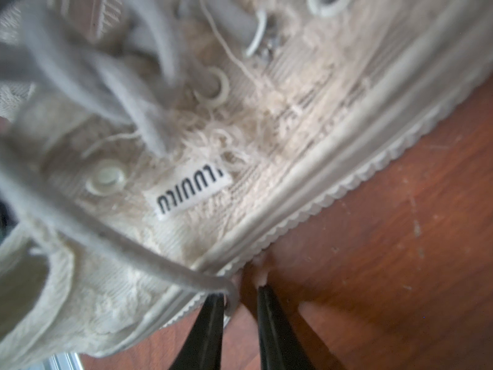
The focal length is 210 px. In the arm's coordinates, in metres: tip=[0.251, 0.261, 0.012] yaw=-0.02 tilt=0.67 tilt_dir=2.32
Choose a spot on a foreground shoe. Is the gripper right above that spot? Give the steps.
Foreground shoe: at (200, 172)
Spot straight below the gripper: (245, 297)
Offset right in the image ≈ 0.000 m
Offset up in the image ≈ 0.053 m
Image right, in the arm's axes = (cos(yaw), sin(yaw)) = (cos(-0.02), sin(-0.02)) = (1.000, -0.020)
Image up, in the arm's axes = (-sin(yaw), cos(yaw)) = (0.020, 1.000)
Move = offset right * image right + offset up * image up = 0.000 * (1.000, -0.020) + 0.053 * (0.020, 1.000) = (0.001, 0.053) m
New position = tip + move = (0.251, 0.261) + (0.001, 0.053) = (0.252, 0.314) m
Distance to move = sqrt(0.001^2 + 0.053^2) = 0.053 m
Lined up (within 0.02 m)? 0.053 >= 0.02, so no
